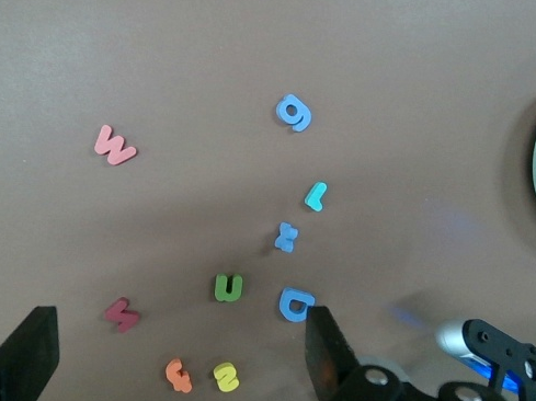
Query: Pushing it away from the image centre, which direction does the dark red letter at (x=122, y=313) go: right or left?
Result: Left
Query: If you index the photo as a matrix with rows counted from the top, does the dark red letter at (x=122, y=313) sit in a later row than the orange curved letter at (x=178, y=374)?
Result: No
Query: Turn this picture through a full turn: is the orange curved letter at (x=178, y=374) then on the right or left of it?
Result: Left
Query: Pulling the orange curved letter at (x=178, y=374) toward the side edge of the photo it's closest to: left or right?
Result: Left
